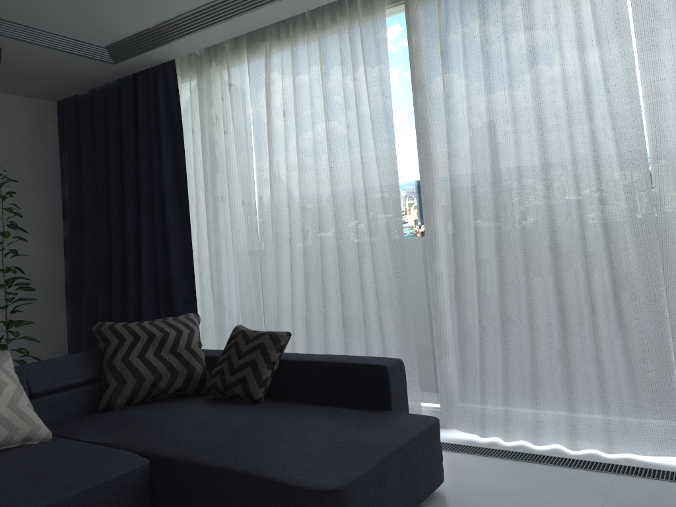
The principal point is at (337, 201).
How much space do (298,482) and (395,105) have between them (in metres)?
2.27

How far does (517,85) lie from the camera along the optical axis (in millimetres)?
2995

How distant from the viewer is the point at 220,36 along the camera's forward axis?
3.98 m

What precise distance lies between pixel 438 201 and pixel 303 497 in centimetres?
176

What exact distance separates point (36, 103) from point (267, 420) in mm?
3882

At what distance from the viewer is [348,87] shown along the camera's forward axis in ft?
11.9

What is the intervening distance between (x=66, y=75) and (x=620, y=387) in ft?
14.1

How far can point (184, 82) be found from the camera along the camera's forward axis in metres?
4.43

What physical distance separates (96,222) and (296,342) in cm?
222

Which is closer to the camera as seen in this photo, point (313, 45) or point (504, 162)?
point (504, 162)

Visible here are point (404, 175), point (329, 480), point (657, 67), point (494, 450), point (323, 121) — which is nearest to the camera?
point (329, 480)

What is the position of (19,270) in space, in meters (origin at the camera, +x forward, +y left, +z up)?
(4.32, 2.36, -0.51)

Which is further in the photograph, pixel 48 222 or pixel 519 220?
pixel 48 222

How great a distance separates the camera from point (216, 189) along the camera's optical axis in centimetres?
425

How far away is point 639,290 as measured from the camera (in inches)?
105

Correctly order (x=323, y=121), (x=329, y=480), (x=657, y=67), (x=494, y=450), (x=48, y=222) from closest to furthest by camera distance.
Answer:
(x=329, y=480) → (x=657, y=67) → (x=494, y=450) → (x=323, y=121) → (x=48, y=222)

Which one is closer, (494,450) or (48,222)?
(494,450)

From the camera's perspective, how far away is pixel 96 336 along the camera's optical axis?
10.4ft

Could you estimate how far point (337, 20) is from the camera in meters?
3.65

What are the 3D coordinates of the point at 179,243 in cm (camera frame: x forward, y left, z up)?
(434, 118, -31)

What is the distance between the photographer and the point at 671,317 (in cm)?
258

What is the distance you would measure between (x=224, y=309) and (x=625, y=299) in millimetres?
2627

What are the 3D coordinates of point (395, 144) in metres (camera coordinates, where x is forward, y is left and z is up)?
(3.42, -0.33, 0.33)
